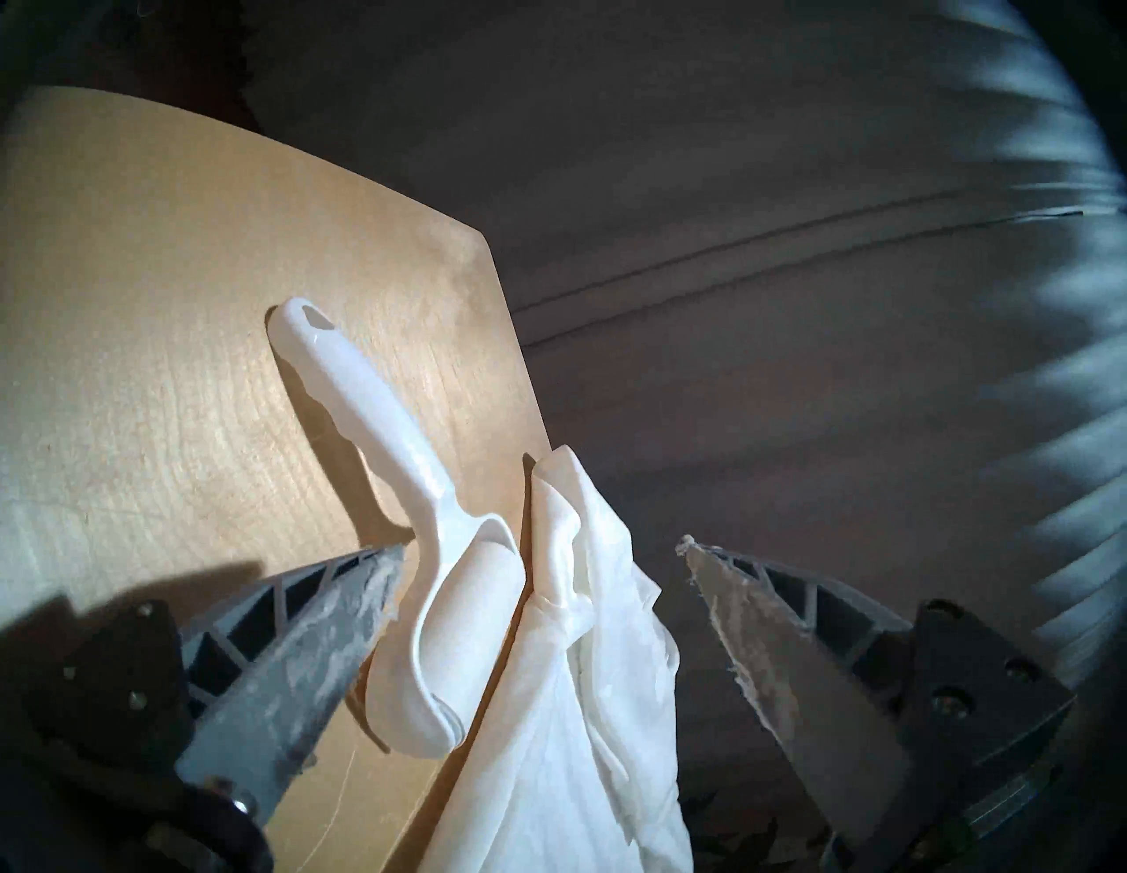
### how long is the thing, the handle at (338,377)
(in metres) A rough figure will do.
0.10 m

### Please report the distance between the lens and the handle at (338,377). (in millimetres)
160 mm

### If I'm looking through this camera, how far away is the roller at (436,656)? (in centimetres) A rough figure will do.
17 cm

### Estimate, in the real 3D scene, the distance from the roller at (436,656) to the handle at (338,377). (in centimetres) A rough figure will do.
12 cm

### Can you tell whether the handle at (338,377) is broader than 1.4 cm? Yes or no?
yes

